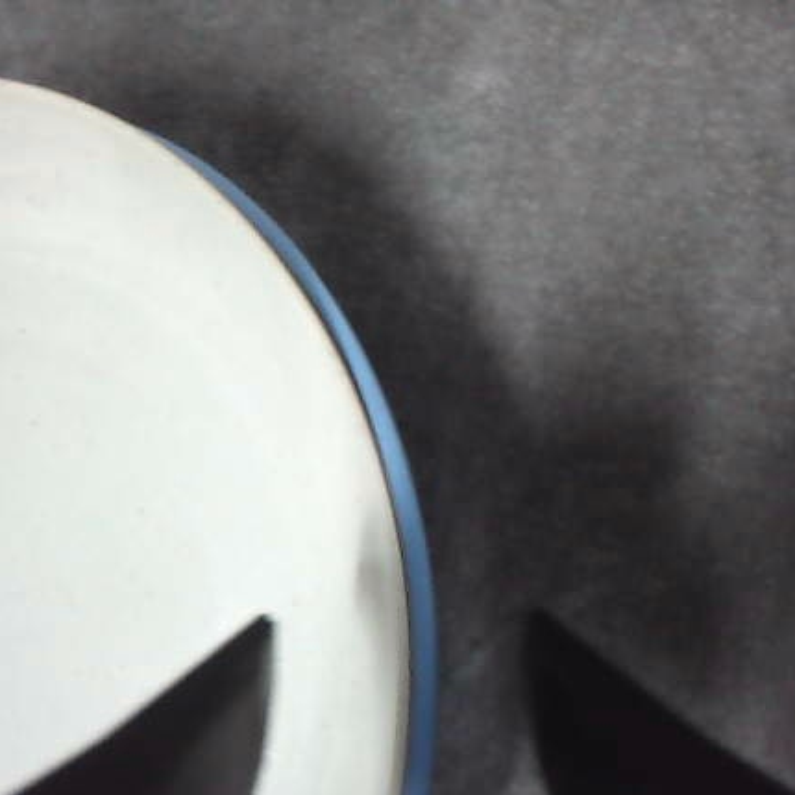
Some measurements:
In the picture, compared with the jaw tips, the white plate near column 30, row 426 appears higher.
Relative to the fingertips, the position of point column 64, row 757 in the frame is lower.
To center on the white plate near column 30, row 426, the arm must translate left.
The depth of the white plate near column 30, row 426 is 0.17 m.
